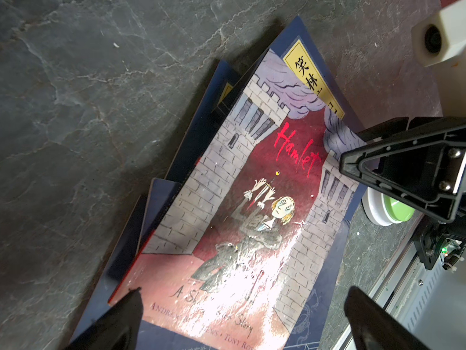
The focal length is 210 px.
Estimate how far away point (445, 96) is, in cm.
17.0
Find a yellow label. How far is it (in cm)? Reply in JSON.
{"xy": [298, 60], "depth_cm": 20.3}
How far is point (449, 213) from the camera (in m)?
0.14
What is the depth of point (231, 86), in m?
0.18
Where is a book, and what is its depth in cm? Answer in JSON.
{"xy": [225, 270], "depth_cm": 15.0}
